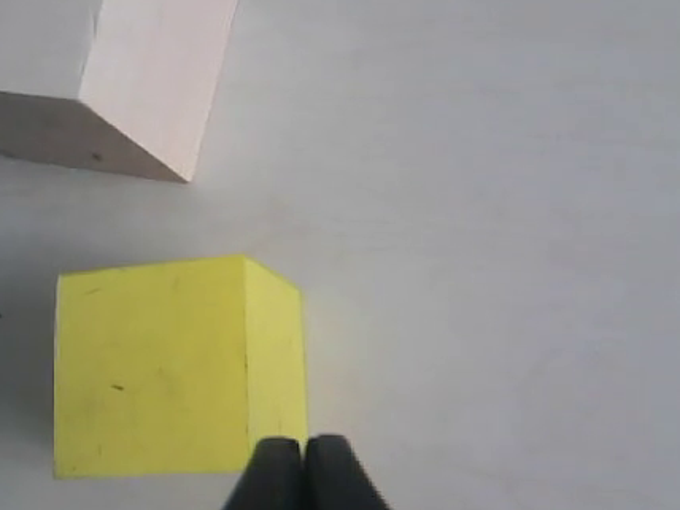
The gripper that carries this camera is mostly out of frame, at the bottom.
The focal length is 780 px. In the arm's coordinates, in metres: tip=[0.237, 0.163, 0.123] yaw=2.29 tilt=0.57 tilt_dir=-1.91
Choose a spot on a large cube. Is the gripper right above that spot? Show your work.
Large cube: pixel (67, 45)
Spot straight below the gripper: (421, 439)
Offset right in the picture: about -0.090 m
Offset up in the picture: about 0.112 m
Picture right, in the arm's axes = (cos(yaw), sin(yaw)) = (cos(2.29), sin(2.29)) = (-0.659, 0.752)
Picture up, in the arm's axes = (-sin(yaw), cos(yaw)) = (-0.752, -0.659)
Move = offset right * picture right + offset up * picture up = -0.090 * (-0.659, 0.752) + 0.112 * (-0.752, -0.659) = (-0.025, -0.141) m
Target = tip + move = (0.237, 0.163) + (-0.025, -0.141) = (0.212, 0.022) m
Distance to move = sqrt((-0.025)^2 + (-0.141)^2) = 0.143 m
Lined up (within 0.02 m)? 0.143 >= 0.02, so no
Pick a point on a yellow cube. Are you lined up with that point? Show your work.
Yellow cube: pixel (180, 359)
Spot straight below the gripper: (421, 439)
Offset right in the picture: about -0.059 m
Offset up in the picture: about 0.024 m
Picture right, in the arm's axes = (cos(yaw), sin(yaw)) = (cos(2.29), sin(2.29)) = (-0.659, 0.752)
Picture up, in the arm's axes = (-sin(yaw), cos(yaw)) = (-0.752, -0.659)
Move = offset right * picture right + offset up * picture up = -0.059 * (-0.659, 0.752) + 0.024 * (-0.752, -0.659) = (0.021, -0.060) m
Target = tip + move = (0.237, 0.163) + (0.021, -0.060) = (0.258, 0.103) m
Distance to move = sqrt(0.021^2 + (-0.060)^2) = 0.064 m
Lined up (within 0.02 m)? 0.064 >= 0.02, so no
